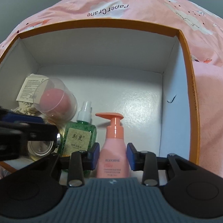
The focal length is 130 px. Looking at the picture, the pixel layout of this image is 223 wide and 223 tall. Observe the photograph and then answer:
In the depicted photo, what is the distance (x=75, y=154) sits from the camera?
0.090 metres

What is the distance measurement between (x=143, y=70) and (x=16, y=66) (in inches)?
10.51

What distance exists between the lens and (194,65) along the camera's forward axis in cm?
20.8

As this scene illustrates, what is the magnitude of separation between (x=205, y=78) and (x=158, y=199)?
0.216 meters

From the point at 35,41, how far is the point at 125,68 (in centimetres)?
19.8

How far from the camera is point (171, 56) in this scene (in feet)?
0.597

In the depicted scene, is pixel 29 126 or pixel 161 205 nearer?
pixel 161 205

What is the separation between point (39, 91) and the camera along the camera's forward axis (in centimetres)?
19.0

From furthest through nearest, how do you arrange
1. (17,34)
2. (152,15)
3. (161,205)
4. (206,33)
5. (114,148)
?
1. (206,33)
2. (152,15)
3. (17,34)
4. (114,148)
5. (161,205)

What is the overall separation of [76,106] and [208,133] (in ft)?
0.703

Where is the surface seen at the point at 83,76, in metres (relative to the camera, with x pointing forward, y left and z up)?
(0.253, 0.058, 0.071)

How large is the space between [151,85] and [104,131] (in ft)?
0.405

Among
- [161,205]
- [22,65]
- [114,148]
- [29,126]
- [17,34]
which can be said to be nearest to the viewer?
[161,205]

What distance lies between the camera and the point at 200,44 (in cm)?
28.2

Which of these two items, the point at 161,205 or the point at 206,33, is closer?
the point at 161,205

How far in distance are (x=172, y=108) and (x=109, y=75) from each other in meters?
0.140

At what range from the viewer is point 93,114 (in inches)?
8.79

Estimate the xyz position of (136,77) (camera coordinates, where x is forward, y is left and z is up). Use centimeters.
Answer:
(24.4, -4.8, 6.7)

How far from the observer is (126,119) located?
0.218m

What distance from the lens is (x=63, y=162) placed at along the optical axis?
3.36 inches

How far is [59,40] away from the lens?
0.200 m

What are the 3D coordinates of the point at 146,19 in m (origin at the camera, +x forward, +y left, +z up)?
(0.312, -0.107, 0.282)

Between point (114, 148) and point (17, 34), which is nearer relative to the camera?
point (114, 148)
